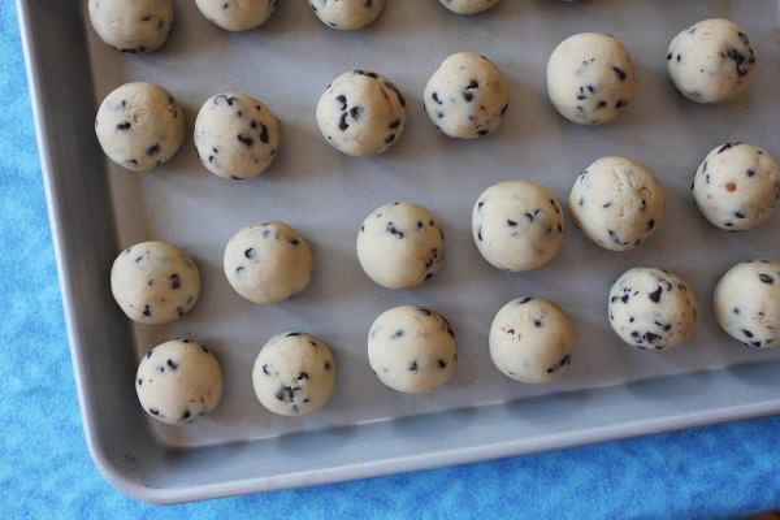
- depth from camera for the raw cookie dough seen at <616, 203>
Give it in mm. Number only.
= 252
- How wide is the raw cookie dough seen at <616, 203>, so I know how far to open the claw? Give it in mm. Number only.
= 32
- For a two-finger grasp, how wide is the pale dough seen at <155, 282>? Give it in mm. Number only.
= 31
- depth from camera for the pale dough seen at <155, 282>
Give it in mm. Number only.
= 260
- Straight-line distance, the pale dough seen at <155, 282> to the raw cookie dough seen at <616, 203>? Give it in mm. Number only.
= 161
